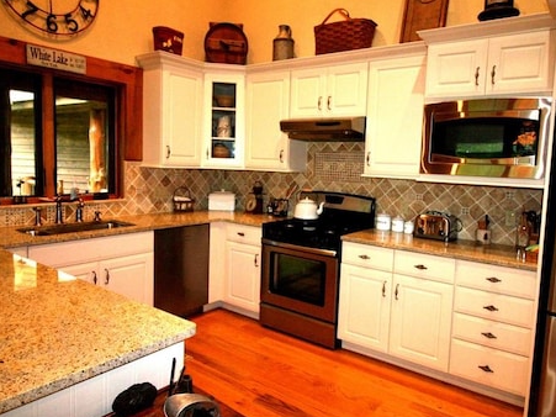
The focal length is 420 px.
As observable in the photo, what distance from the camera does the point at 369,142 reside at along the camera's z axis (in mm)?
3221

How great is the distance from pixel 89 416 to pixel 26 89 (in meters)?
2.95

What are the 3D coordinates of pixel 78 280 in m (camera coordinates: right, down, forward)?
(-0.81, 0.29, 1.74)

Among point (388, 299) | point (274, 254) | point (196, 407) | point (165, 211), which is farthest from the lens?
point (165, 211)

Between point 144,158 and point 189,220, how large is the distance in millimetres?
726

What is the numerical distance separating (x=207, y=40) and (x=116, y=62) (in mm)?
878

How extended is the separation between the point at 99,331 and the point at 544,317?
2254mm

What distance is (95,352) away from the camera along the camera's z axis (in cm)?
111

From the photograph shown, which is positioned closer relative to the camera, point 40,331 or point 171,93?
point 40,331

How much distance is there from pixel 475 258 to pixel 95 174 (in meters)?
3.15

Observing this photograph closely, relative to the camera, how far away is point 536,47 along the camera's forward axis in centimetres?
239

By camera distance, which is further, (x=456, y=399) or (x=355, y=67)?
(x=355, y=67)

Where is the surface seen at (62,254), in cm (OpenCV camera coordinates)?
(-143, 31, 284)

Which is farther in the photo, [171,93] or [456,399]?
[171,93]

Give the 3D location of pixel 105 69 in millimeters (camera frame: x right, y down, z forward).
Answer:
(-1454, -1174, 3560)

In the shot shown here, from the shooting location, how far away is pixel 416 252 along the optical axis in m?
2.75

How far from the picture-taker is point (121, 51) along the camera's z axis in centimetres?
367

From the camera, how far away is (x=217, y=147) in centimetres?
404

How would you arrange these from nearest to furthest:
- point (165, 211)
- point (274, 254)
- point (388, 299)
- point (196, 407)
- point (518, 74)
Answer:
point (196, 407) → point (518, 74) → point (388, 299) → point (274, 254) → point (165, 211)

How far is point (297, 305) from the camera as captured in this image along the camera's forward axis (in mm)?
3377

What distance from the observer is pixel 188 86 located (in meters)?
3.80

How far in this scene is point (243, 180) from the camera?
4501 mm

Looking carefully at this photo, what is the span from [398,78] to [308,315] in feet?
6.37
